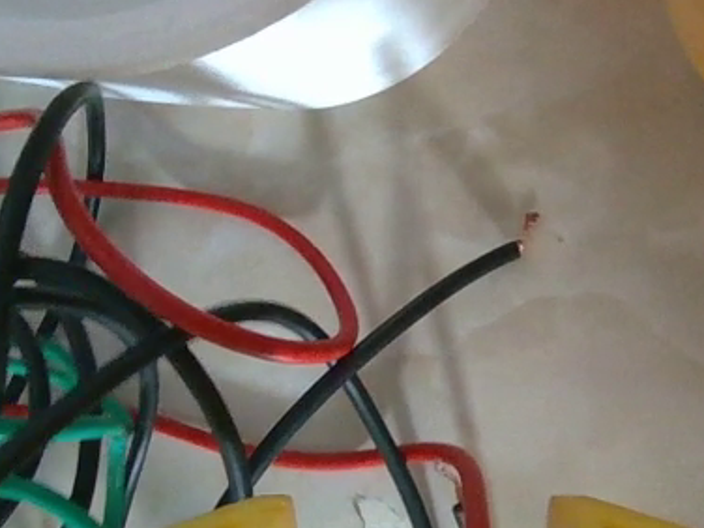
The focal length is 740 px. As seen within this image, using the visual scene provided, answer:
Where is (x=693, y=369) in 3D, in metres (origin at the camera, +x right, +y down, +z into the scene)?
(0.055, 0.017, 0.115)

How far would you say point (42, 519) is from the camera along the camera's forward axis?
0.159m

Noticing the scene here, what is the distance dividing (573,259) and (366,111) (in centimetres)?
4.7

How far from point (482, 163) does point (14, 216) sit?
7.5cm

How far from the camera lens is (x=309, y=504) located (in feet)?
0.451

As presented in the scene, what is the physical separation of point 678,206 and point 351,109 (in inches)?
2.42

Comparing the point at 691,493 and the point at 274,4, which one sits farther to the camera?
the point at 691,493

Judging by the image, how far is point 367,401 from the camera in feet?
0.427

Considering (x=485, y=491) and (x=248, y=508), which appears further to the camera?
(x=485, y=491)

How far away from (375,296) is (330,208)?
0.019 m

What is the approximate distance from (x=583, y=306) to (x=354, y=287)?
0.041m

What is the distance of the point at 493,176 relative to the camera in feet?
0.422

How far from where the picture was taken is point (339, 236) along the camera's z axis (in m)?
0.139

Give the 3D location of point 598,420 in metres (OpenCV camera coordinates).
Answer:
(0.041, 0.026, 0.120)

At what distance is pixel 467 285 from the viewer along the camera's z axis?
126mm

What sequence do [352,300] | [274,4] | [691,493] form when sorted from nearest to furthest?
[274,4]
[691,493]
[352,300]

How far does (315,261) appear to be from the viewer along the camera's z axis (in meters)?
0.137

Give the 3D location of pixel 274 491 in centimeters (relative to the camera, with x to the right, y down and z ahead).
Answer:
(-1.4, 4.3, 14.0)

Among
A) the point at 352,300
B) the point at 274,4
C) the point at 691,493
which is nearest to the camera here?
the point at 274,4

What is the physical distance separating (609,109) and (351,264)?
0.054m

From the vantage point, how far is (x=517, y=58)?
0.128 m

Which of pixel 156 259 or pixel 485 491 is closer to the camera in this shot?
pixel 485 491

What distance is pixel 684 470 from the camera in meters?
0.114
